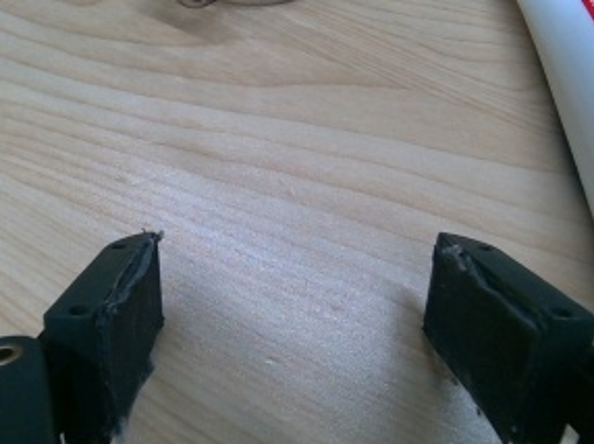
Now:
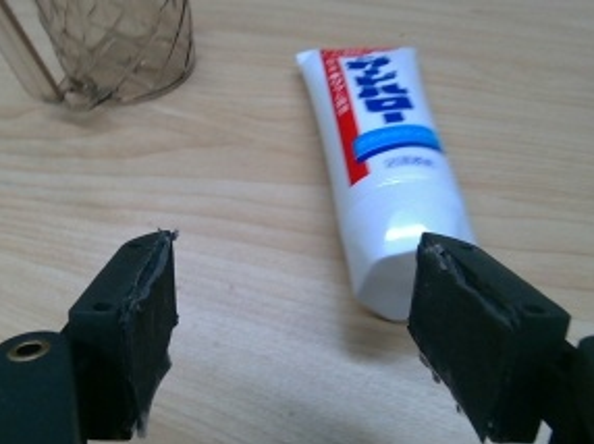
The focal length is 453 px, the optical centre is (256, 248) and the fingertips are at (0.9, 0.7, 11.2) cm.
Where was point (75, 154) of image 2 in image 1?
[178, 71]
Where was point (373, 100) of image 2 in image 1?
out of view
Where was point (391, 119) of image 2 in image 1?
out of view
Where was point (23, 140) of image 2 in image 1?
[104, 39]
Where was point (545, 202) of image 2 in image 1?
out of view
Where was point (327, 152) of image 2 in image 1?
[582, 123]
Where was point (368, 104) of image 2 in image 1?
out of view
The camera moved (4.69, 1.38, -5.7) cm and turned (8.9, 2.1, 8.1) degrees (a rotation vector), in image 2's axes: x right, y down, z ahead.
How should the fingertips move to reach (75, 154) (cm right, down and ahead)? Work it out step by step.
Same point in image 1: (178, 71)
Lens distortion: small
Corrected for the turn = (178, 71) rotated by (-8.9, -2.1, -8.1) degrees = (146, 160)
Parallax in x = 146 - 75 = 71 px
Pixels from centre = 146 - 256 = -110 px
Depth = (focal length * move right - pixels from centre * move ahead) / parallax = (453 * 4.69 - (-110) * (-5.7)) / 71 = (2124.57 - 627) / 71 = 1497.57 / 71 = 21.1 cm
Right of the camera = (x - centre x) * depth / focal length = (75 - 256) * 21.1 / 453 = -8.4 cm
Down from the camera = (y - centre y) * depth / focal length = (154 - 248) * 21.1 / 453 = -4.4 cm
Offset = (right, down, depth) - fingertips = (-8.4, -4.4, 21.1) - (0.9, 0.7, 11.2) = (-9.3, -5.1, 9.9) cm
Is that point where the fingertips would close? no
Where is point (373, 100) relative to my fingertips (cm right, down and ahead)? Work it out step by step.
Same point in image 1: out of view, so can't triangulate
Depth by eye ~ 17.0 cm
Right of the camera = (x - centre x) * depth / focal length = (373 - 256) * 17.0 / 453 = 4.4 cm
Down from the camera = (y - centre y) * depth / focal length = (100 - 248) * 17.0 / 453 = -5.6 cm
Offset = (right, down, depth) - fingertips = (4.4, -5.6, 17.0) - (0.9, 0.7, 11.2) = (3.5, -6.3, 5.8) cm
Is that point where the fingertips would close? no
